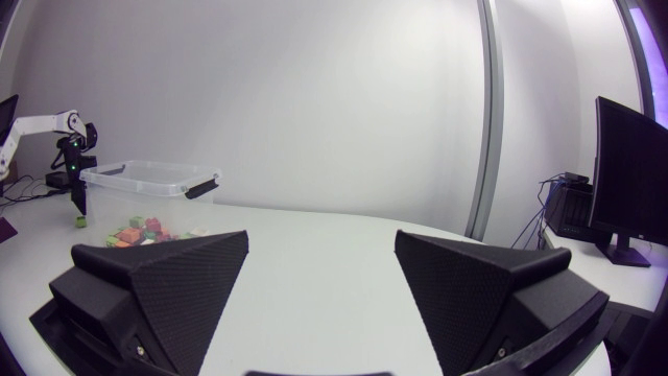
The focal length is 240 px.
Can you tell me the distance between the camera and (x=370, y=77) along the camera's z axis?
0.76 meters

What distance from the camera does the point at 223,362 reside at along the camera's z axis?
7.62 inches

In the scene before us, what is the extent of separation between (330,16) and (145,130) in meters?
0.81

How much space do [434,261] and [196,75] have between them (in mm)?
893

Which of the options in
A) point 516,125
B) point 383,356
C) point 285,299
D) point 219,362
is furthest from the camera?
point 516,125

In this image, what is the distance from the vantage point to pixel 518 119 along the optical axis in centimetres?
83.0

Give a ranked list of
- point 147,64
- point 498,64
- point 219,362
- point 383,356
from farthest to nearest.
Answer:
point 147,64 > point 498,64 > point 383,356 > point 219,362

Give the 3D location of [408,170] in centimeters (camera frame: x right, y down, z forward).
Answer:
(30.7, -1.9, 82.9)

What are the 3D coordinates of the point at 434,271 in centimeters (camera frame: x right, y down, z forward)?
(3.8, 3.3, 7.1)

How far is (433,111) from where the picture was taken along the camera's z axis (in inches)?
31.38

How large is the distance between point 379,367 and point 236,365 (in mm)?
168

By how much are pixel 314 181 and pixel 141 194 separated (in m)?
0.58

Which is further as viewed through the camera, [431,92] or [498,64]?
[431,92]

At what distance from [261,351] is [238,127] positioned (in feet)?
2.25

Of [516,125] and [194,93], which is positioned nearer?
[194,93]

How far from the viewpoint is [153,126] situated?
722 mm

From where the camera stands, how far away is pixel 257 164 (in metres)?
0.78

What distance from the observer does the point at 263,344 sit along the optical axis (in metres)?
0.24

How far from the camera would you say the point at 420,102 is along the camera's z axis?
2.585ft

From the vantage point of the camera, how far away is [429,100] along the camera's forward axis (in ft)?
2.59

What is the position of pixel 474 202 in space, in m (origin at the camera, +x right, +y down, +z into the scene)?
(0.478, 0.083, 0.647)

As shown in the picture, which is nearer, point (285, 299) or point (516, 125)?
point (285, 299)

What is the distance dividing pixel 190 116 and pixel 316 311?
2.455 ft
